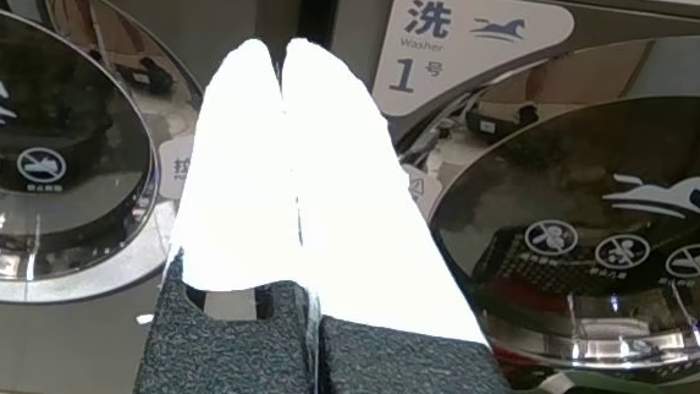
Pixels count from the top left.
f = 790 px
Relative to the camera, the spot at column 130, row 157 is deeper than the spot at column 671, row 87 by 112 mm.
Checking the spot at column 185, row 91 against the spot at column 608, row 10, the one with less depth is the spot at column 608, row 10.
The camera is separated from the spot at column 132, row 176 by 875 mm.
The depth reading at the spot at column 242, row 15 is 713 mm.
